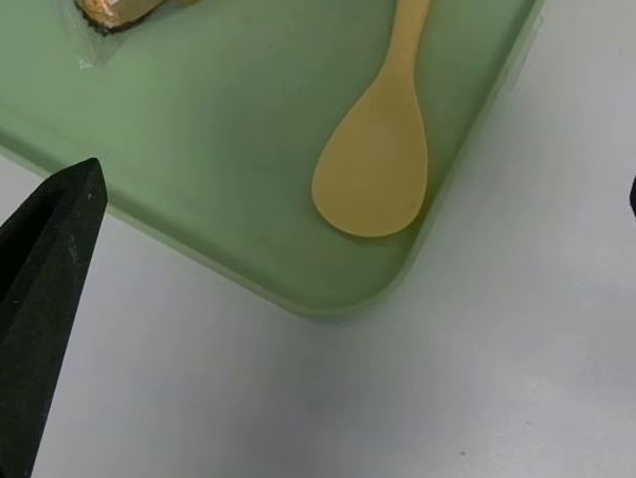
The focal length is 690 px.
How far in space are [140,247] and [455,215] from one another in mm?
125

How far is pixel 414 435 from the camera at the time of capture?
0.844ft

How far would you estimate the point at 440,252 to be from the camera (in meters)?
0.260

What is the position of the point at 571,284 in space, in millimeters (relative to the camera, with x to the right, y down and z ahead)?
(93, 16, 253)

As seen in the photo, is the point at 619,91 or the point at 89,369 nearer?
the point at 619,91

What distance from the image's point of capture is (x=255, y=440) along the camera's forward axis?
0.265 meters

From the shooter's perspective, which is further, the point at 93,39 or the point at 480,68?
the point at 93,39

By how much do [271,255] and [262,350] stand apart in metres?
0.036

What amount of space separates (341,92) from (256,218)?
5.9cm

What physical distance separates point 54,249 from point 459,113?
194mm

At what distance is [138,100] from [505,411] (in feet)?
0.612

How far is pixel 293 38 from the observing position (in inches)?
10.61

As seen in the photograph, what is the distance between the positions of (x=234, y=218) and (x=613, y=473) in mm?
166

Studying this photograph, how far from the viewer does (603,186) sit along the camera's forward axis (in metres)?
0.253

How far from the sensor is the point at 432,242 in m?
0.260

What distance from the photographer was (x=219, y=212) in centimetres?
27.0

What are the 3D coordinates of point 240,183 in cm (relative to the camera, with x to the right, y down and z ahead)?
(-3.1, -2.2, 27.0)

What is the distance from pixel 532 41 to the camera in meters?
0.259

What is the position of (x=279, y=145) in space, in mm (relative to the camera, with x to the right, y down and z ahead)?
(-15, -37, 268)

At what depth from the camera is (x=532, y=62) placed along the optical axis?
10.20 inches
